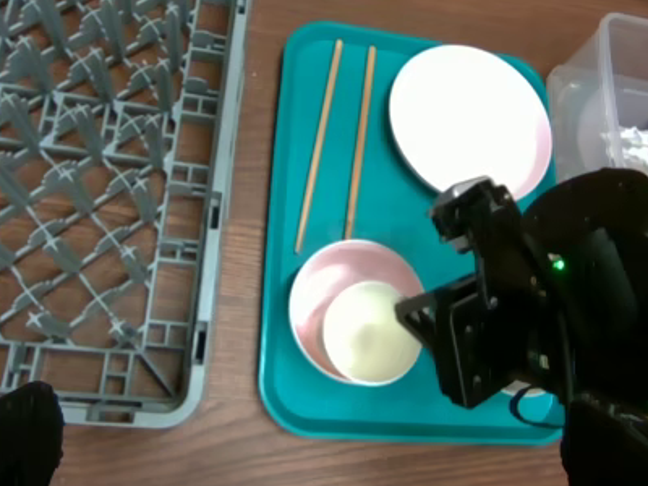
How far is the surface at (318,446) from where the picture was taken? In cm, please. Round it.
45
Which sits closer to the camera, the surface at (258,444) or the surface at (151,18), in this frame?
surface at (258,444)
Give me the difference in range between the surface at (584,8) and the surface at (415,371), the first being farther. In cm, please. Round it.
18
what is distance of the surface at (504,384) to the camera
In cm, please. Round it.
33
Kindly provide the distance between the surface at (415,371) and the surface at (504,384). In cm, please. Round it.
16
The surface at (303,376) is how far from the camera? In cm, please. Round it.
46
